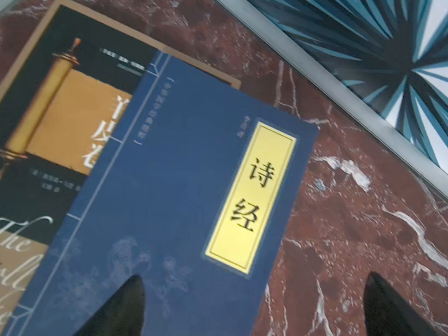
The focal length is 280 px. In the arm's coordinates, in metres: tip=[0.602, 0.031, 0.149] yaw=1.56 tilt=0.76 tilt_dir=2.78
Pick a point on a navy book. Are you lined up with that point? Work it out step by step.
Navy book: at (178, 215)
Where the gripper would land if it went straight down: (209, 244)
Gap right in the image ≈ -0.020 m
Gap up in the image ≈ 0.017 m
Image right, in the arm's axes = (cos(yaw), sin(yaw)) = (cos(1.56), sin(1.56)) = (0.011, 1.000)
Image up, in the arm's axes = (-sin(yaw), cos(yaw)) = (-1.000, 0.011)
Move = gap right × image right + gap up × image up = -0.020 × (0.011, 1.000) + 0.017 × (-1.000, 0.011) = (-0.017, -0.020) m
Goal = tip + move = (0.602, 0.031) + (-0.017, -0.020) = (0.585, 0.011) m
Distance to move = √((-0.017)² + (-0.020)²) = 0.026 m
Lined up (within 0.02 m)? 0.026 ≥ 0.02, so no
